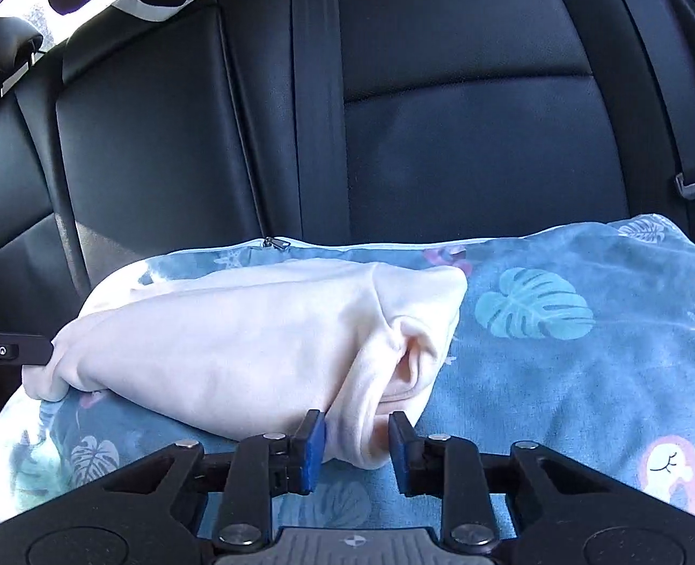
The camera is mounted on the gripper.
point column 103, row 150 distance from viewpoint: 383 mm
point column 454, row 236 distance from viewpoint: 390 mm
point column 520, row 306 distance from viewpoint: 251 mm
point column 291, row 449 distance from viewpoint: 96 mm
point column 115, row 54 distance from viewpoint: 356 mm
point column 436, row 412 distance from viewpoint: 179 mm
